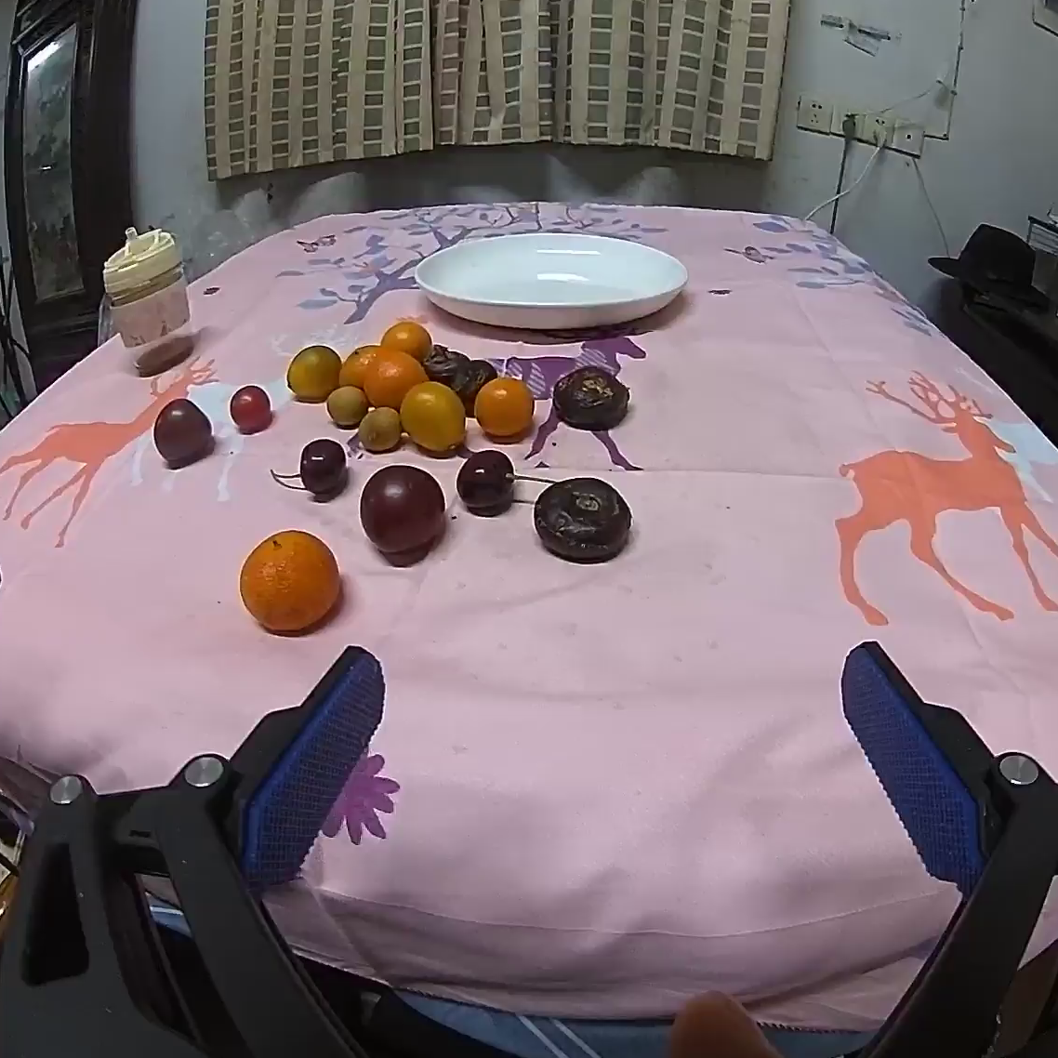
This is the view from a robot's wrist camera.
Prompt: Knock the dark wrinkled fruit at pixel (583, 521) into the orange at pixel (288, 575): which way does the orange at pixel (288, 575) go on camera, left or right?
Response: Left.

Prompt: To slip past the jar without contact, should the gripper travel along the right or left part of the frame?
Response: Right.

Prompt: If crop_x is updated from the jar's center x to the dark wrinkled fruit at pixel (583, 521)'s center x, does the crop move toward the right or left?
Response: Right.

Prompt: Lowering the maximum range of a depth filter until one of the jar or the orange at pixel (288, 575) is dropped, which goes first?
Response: The jar.

